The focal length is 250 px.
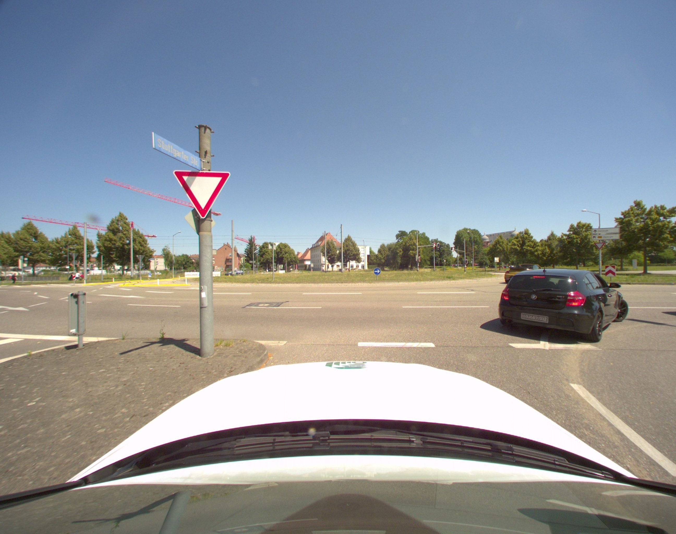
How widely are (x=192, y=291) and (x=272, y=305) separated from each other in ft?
30.3

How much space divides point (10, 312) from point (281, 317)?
447 inches

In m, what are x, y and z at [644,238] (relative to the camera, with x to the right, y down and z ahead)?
(42.58, -3.71, 35.71)

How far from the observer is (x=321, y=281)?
19.9 metres

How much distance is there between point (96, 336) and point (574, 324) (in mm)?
10237

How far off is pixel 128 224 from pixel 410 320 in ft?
242

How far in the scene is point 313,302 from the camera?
1041 cm

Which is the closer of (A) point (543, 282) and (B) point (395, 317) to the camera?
(A) point (543, 282)

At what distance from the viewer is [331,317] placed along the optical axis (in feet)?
24.2

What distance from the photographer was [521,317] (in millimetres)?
5426

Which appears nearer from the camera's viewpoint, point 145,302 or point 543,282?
point 543,282

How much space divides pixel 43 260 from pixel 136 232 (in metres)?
19.8

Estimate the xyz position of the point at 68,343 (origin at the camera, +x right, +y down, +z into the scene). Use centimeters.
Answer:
(-578, 162, 534)

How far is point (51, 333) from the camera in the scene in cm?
616

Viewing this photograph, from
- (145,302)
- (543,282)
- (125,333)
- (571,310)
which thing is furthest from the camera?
(145,302)

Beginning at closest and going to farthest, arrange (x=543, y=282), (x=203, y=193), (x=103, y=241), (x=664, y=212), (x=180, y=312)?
(x=203, y=193), (x=543, y=282), (x=180, y=312), (x=664, y=212), (x=103, y=241)

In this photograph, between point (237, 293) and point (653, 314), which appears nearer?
point (653, 314)

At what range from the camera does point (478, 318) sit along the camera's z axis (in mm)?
7011

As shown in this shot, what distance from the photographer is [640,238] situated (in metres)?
35.5

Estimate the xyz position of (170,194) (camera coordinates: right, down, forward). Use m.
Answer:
(-2.67, -1.09, 3.93)

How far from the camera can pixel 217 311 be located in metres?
8.89

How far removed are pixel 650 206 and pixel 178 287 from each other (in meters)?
58.9

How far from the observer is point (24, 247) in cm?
5453
